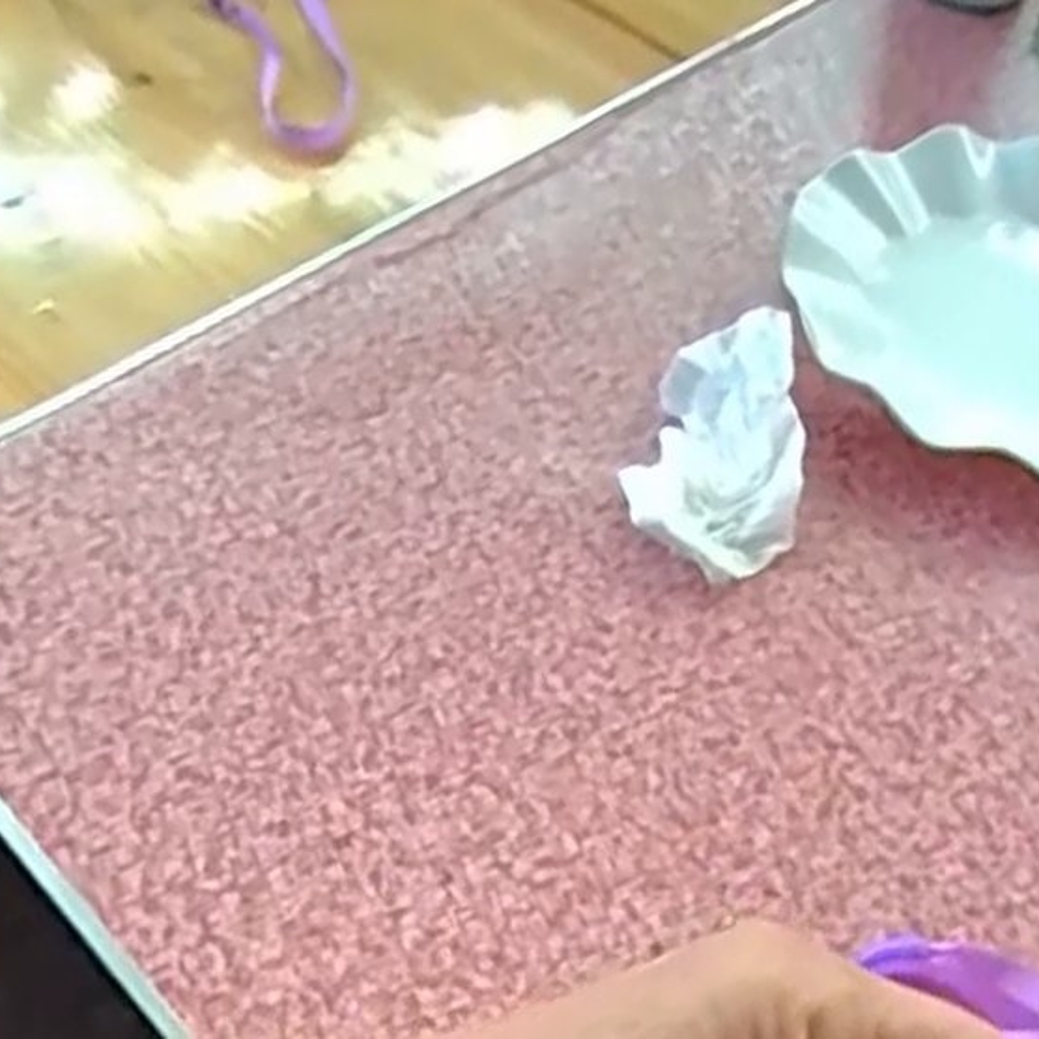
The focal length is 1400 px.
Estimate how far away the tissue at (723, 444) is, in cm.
48.6
